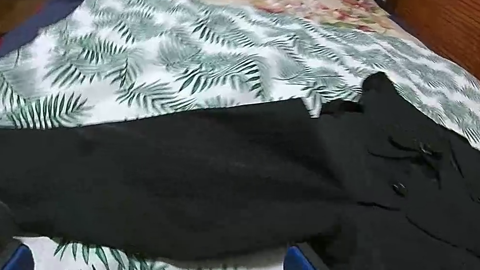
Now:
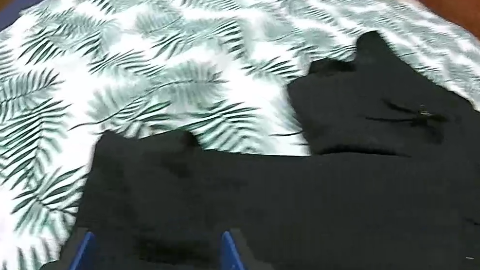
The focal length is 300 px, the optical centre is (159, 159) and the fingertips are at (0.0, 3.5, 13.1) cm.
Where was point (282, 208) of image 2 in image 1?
[303, 237]
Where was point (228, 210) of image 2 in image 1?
[256, 238]
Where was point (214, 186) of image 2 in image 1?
[248, 217]
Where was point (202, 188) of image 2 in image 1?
[238, 219]
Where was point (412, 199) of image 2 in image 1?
[410, 229]
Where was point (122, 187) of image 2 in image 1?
[160, 216]
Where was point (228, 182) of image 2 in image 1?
[259, 213]
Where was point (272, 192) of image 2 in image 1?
[295, 222]
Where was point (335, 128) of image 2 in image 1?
[345, 165]
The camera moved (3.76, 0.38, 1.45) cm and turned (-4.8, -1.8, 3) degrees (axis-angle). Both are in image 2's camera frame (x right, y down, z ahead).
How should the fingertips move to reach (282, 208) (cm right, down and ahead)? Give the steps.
In image 1: (303, 237)
Lens distortion: too large to triangulate
Depth ≈ 17.8 cm
Right of the camera ≈ 7.9 cm
Down from the camera ≈ 3.1 cm
From the fingertips = (right, down, depth) - fingertips = (7.9, 3.1, 17.8) - (0.0, 3.5, 13.1) = (7.9, -0.4, 4.7) cm
Between the fingers? no
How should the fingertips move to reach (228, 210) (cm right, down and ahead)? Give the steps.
In image 1: (256, 238)
Lens distortion: too large to triangulate
Depth ≈ 18.0 cm
Right of the camera ≈ 4.2 cm
Down from the camera ≈ 3.2 cm
From the fingertips = (right, down, depth) - fingertips = (4.2, 3.2, 18.0) - (0.0, 3.5, 13.1) = (4.2, -0.3, 4.9) cm
Between the fingers? no
